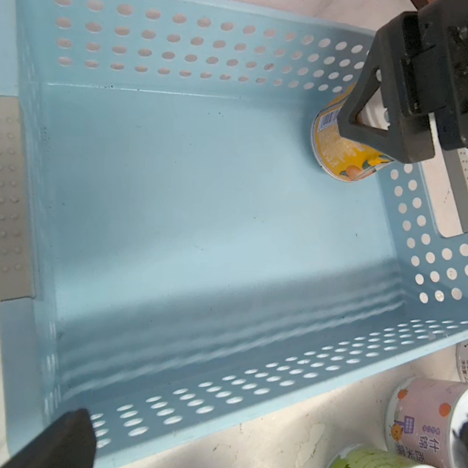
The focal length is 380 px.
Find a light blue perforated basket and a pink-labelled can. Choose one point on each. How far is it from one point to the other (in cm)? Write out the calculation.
Light blue perforated basket: at (213, 283), depth ≈ 26.5 cm
Pink-labelled can: at (433, 405), depth ≈ 27.6 cm
Offset in the image plane ≈ 17.8 cm
Depth offset = 27.6 − 26.5 = 1.1 cm
Total distance = √(offset in the image plane² + depth offset²) = √(17.8² + 1.1²) = 17.8 cm
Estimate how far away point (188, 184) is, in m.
0.273
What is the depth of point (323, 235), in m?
0.316
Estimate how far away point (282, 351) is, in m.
0.268
